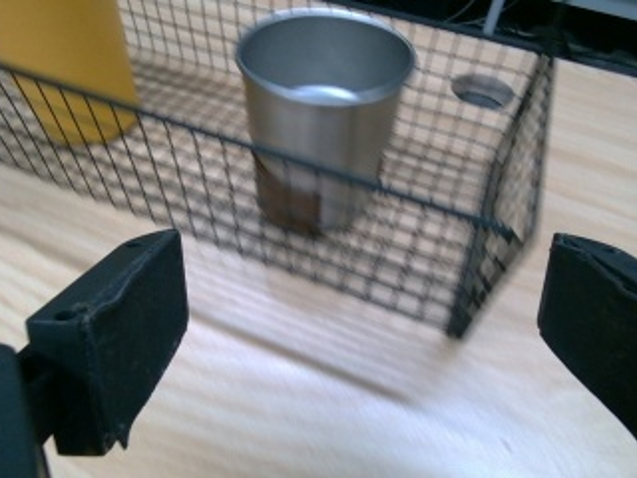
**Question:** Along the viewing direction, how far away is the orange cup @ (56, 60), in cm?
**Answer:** It's 22.5 centimetres away.

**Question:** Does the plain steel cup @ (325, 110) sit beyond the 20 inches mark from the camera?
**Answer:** nope

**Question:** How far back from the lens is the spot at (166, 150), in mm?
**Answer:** Maybe 272 millimetres.

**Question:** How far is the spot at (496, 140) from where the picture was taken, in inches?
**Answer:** I'd say 11.5 inches.

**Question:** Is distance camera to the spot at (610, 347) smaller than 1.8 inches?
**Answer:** nope

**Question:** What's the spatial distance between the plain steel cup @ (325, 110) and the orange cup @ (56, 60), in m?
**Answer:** 0.154 metres or so.

